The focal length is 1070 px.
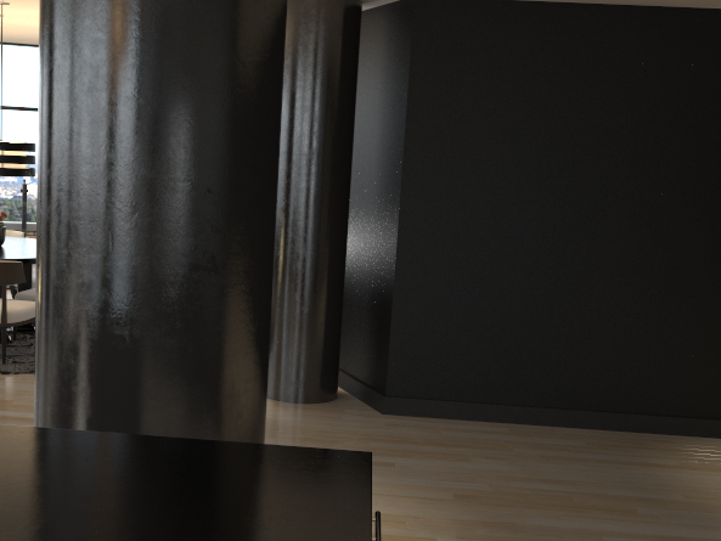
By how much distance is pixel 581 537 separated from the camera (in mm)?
5083

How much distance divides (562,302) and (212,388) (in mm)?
4094

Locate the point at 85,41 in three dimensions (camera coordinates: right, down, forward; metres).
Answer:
(-0.83, -0.69, 3.22)

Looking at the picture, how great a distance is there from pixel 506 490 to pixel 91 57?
349 centimetres

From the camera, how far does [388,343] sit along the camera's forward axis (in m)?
7.25

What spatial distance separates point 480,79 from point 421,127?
0.48 m

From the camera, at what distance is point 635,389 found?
7.24 metres

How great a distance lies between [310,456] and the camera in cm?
231

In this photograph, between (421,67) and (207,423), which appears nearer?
(207,423)

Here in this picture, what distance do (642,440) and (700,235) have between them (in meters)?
1.38

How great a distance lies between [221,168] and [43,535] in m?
1.89

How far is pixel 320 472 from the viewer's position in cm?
220

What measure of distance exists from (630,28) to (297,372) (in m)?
3.09

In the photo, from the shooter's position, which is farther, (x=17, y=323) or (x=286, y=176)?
(x=17, y=323)

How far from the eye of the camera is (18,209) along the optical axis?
39.3 ft

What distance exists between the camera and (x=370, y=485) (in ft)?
7.00

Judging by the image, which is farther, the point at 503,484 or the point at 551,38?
the point at 551,38

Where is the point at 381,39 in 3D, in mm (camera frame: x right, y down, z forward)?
(133, -1570, 7484)

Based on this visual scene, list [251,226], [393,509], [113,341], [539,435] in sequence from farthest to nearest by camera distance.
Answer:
[539,435] → [393,509] → [251,226] → [113,341]

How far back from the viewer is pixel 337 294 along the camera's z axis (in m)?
7.45

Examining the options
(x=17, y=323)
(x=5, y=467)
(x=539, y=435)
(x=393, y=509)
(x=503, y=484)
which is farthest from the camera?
(x=17, y=323)

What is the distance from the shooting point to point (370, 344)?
754 cm

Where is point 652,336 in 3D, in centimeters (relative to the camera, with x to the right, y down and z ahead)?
(191, 44, 720)
